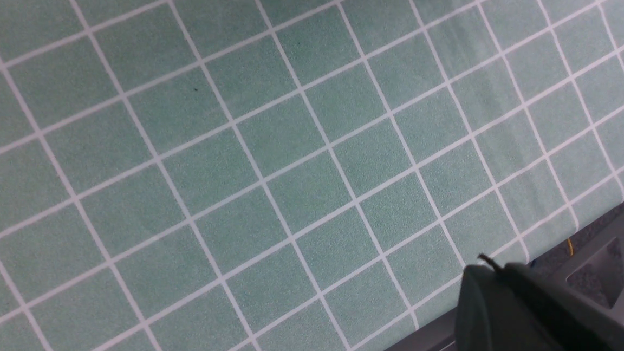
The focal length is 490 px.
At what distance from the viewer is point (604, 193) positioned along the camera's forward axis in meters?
0.371

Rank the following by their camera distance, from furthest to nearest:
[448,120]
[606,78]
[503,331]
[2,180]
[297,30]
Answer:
[606,78], [448,120], [297,30], [2,180], [503,331]

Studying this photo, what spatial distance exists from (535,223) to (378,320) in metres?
0.136

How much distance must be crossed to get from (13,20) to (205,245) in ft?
0.526

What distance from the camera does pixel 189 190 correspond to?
0.938 feet

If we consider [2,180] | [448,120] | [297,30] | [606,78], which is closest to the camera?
[2,180]

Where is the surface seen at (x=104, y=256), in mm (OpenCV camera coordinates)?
(-115, 45, 272)

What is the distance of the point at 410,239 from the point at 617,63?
218 mm

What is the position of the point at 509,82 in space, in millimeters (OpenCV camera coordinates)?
(140, -66, 350)

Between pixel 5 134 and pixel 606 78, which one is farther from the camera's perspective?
pixel 606 78

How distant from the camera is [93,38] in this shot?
0.275m

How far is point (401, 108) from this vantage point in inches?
12.86

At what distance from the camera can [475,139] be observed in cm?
34.1

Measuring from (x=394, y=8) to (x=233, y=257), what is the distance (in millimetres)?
193

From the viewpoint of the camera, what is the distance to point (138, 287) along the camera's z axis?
0.276m

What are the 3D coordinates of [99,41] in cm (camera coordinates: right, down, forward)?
(-11.9, -7.5, 27.6)

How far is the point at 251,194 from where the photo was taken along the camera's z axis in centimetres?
29.6

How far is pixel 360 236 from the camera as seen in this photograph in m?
0.315

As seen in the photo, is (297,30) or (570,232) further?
(570,232)

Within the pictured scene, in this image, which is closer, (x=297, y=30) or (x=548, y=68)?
(x=297, y=30)

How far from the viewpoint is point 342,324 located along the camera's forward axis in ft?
1.014

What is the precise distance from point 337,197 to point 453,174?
8.5 centimetres
